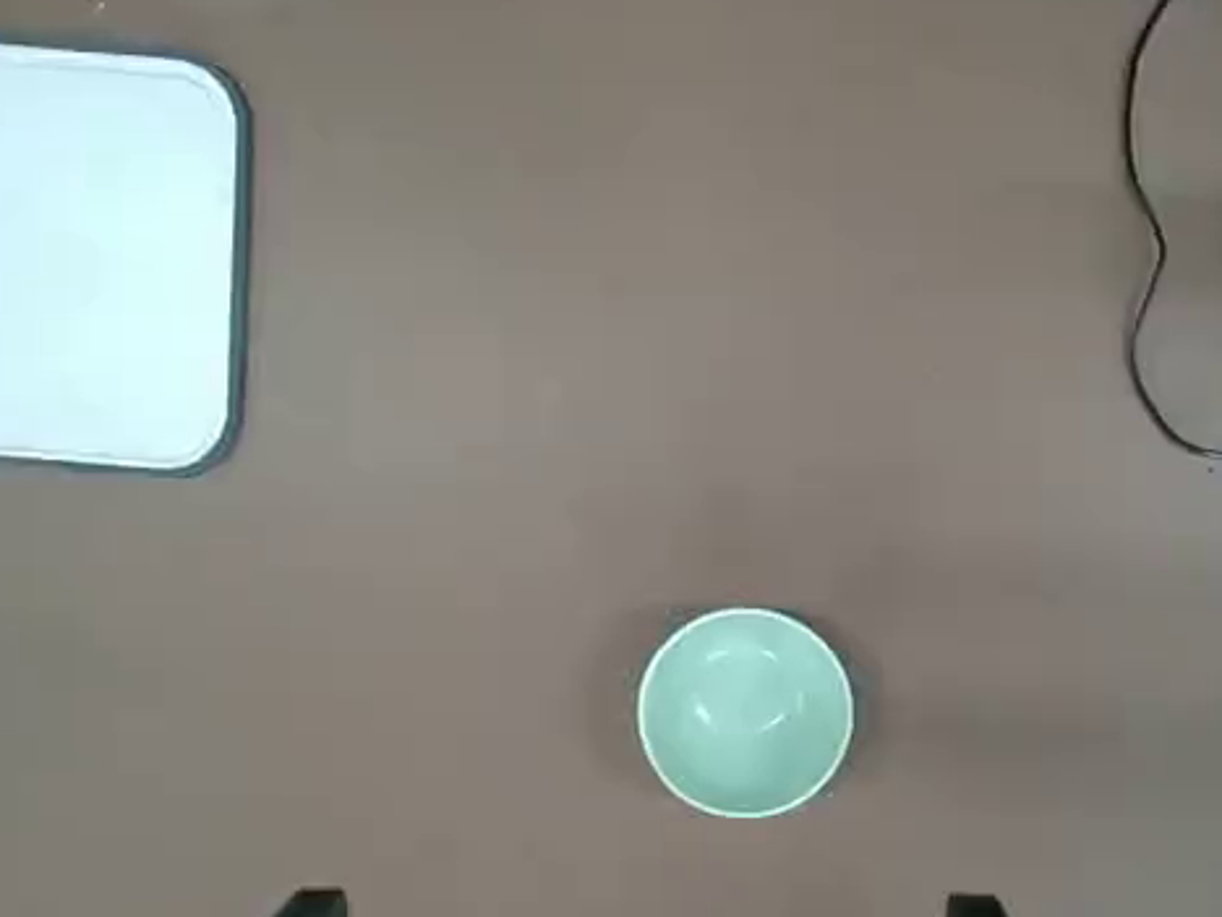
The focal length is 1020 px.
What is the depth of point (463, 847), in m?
0.64
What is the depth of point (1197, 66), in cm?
58.3
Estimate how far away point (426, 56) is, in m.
0.59
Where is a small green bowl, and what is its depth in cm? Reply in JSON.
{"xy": [748, 709], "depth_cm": 61.6}
